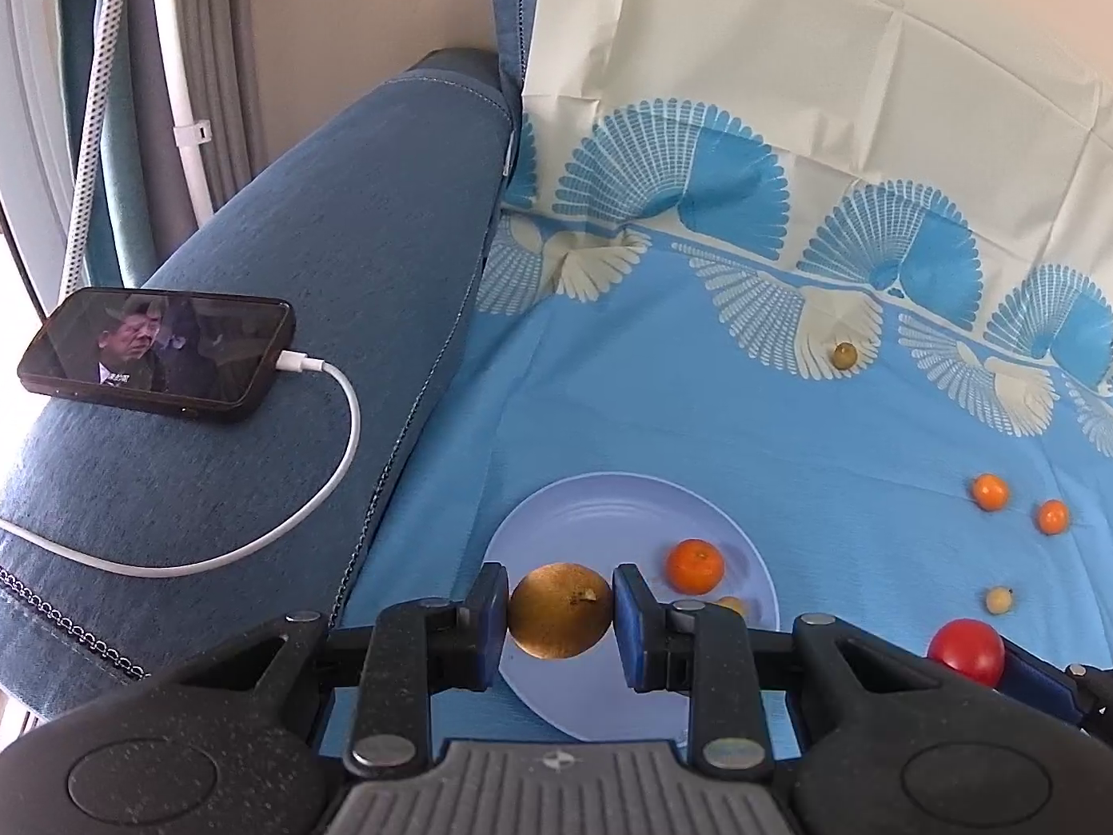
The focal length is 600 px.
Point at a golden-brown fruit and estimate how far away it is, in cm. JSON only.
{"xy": [560, 610], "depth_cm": 12.9}
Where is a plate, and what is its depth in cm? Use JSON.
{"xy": [636, 491], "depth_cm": 40.8}
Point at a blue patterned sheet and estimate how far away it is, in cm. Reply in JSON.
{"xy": [740, 420], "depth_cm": 49.3}
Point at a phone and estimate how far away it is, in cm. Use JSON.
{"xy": [155, 355], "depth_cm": 23.2}
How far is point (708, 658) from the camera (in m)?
0.084
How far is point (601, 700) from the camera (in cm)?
32.2
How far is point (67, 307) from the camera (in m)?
0.239
